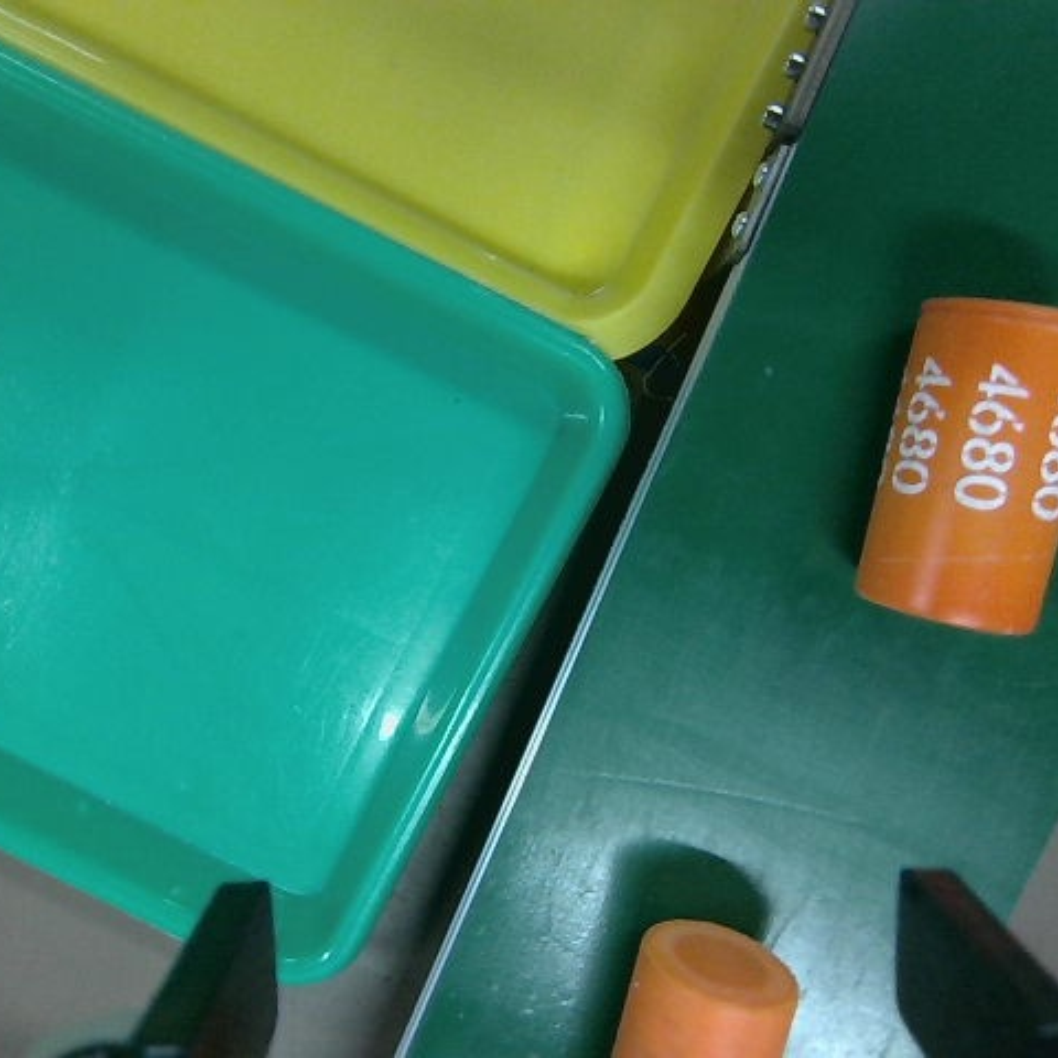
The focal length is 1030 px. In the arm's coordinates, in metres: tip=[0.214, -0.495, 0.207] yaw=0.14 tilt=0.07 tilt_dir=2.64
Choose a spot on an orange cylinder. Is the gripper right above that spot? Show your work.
Orange cylinder: at (999, 386)
Spot straight below the gripper: (573, 691)
Error right in the image ≈ 0.104 m
Error up in the image ≈ 0.082 m
Image right, in the arm's axes = (cos(yaw), sin(yaw)) = (cos(0.14), sin(0.14)) = (0.990, 0.140)
Image up, in the arm's axes = (-sin(yaw), cos(yaw)) = (-0.140, 0.990)
Move = error right * image right + error up * image up = 0.104 * (0.990, 0.140) + 0.082 * (-0.140, 0.990) = (0.091, 0.096) m
Target = tip + move = (0.214, -0.495) + (0.091, 0.096) = (0.305, -0.399) m
Length of the move = sqrt(0.091^2 + 0.096^2) = 0.132 m
Lined up (within 0.02 m)? 0.132 >= 0.02, so no
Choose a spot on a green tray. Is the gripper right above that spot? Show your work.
Green tray: at (192, 494)
Spot straight below the gripper: (573, 691)
Error right in the image ≈ -0.133 m
Error up in the image ≈ 0.059 m
Image right, in the arm's axes = (cos(yaw), sin(yaw)) = (cos(0.14), sin(0.14)) = (0.990, 0.140)
Image up, in the arm's axes = (-sin(yaw), cos(yaw)) = (-0.140, 0.990)
Move = error right * image right + error up * image up = -0.133 * (0.990, 0.140) + 0.059 * (-0.140, 0.990) = (-0.140, 0.040) m
Target = tip + move = (0.214, -0.495) + (-0.140, 0.040) = (0.074, -0.455) m
Length of the move = sqrt((-0.140)^2 + 0.040^2) = 0.146 m
Lined up (within 0.02 m)? 0.146 >= 0.02, so no
